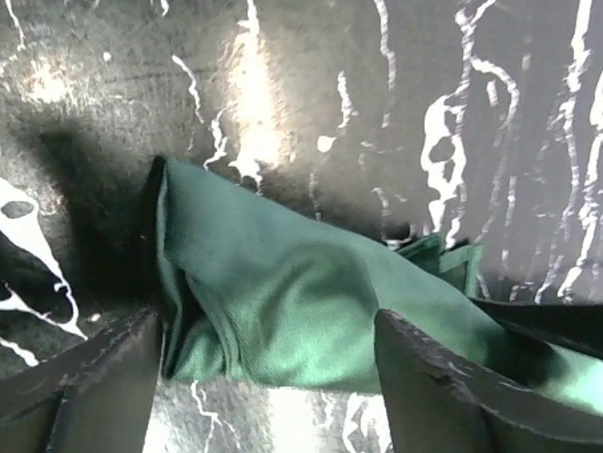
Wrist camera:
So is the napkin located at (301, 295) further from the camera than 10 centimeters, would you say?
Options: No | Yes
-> Yes
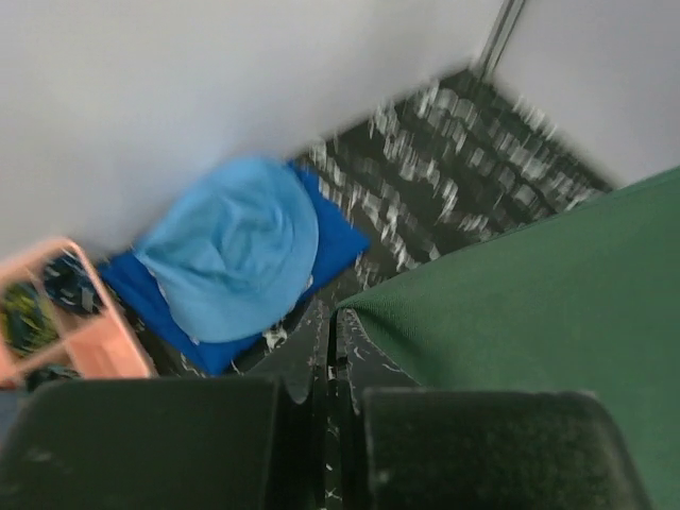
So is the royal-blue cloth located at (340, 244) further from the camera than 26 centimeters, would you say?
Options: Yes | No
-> Yes
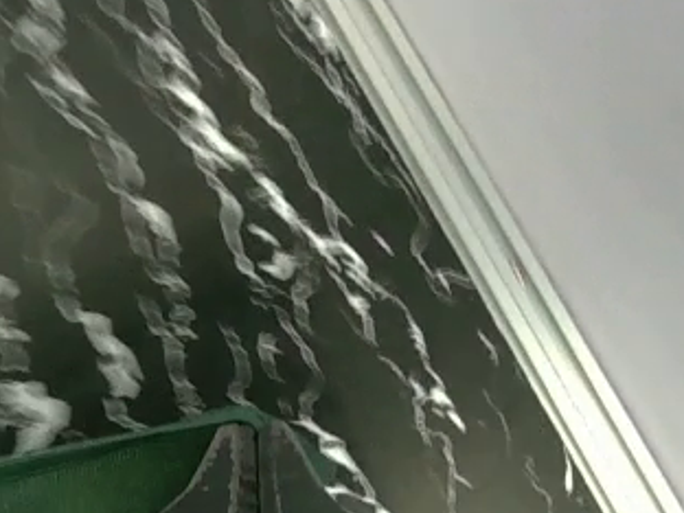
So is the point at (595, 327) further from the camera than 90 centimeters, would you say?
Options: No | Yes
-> No
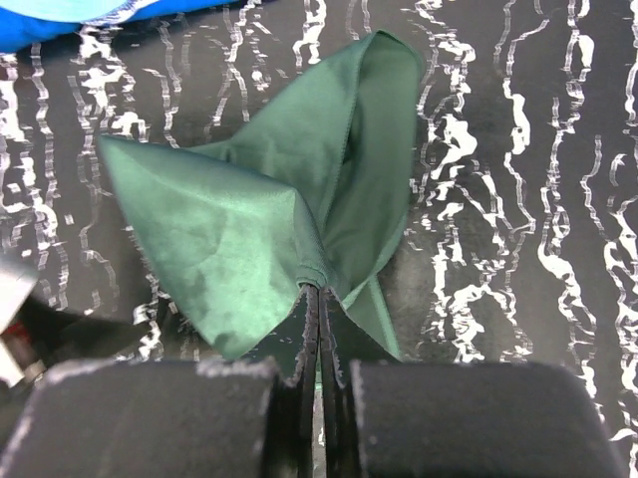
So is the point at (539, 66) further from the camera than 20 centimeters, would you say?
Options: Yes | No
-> Yes
